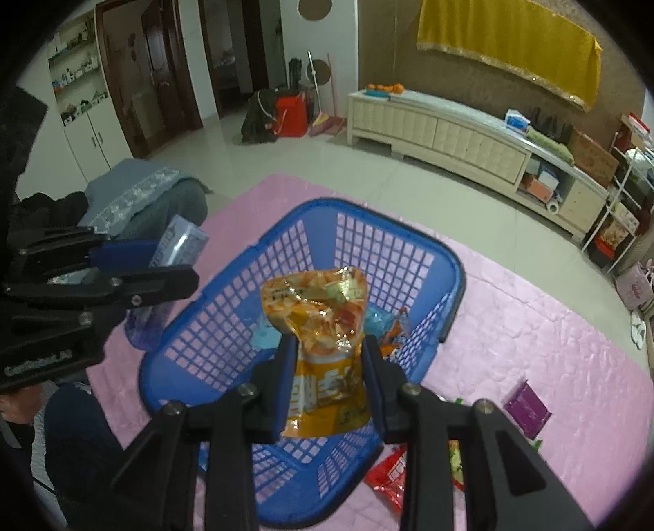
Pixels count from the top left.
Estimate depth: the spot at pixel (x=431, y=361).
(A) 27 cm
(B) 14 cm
(B) 14 cm
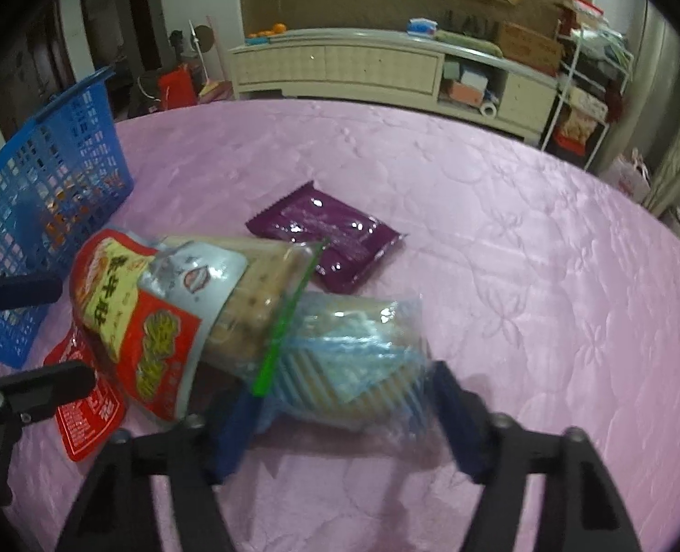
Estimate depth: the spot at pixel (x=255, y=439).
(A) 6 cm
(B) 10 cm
(B) 10 cm
